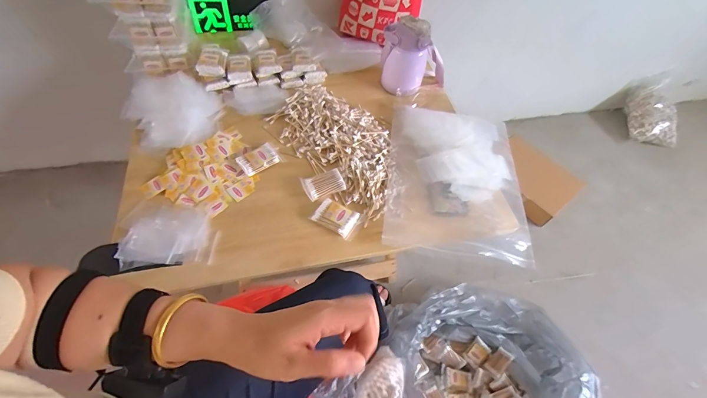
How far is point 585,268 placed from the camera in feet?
4.06

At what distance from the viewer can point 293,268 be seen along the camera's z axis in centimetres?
58.6

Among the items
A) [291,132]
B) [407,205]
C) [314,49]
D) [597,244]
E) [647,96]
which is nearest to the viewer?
[407,205]

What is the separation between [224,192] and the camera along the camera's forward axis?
65.8cm

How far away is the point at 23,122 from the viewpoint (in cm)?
84.1

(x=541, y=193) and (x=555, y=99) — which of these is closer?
(x=541, y=193)

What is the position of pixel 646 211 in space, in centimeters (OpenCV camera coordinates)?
(124.0, 5.4, 140.5)

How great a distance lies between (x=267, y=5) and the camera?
86.1 cm

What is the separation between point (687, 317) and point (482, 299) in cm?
77.9

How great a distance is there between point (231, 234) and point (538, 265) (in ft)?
3.59

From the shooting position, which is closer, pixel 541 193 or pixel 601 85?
pixel 541 193

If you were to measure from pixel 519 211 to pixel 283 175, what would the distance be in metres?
0.49

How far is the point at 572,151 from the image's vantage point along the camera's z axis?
5.019ft

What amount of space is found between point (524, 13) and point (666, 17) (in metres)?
0.67

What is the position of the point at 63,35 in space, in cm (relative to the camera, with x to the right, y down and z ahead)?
(-62.2, -35.2, 71.2)

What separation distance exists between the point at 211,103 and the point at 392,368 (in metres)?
0.71

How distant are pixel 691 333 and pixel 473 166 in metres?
1.11

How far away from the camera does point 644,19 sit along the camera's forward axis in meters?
1.41

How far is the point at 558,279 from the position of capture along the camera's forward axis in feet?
3.80

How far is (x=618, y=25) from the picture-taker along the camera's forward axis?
1.41 meters

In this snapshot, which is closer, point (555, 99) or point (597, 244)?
point (597, 244)

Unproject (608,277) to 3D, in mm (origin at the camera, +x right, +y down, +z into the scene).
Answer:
(952, 292, 1238)

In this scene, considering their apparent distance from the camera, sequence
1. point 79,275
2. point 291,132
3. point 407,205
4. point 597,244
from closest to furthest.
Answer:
1. point 79,275
2. point 407,205
3. point 291,132
4. point 597,244
